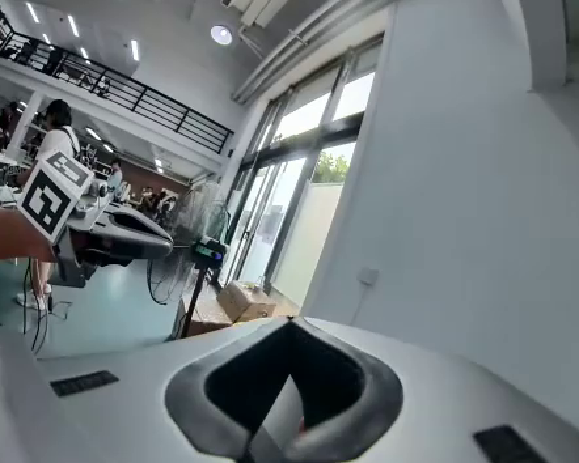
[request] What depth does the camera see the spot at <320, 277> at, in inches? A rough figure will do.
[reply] 49in
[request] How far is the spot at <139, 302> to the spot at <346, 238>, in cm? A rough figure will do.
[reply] 231cm
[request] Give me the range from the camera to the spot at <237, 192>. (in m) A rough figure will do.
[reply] 3.79m
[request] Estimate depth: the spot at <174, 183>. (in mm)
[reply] 5276mm
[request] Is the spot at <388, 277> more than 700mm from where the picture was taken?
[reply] Yes
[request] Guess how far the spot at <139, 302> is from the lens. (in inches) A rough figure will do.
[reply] 75in
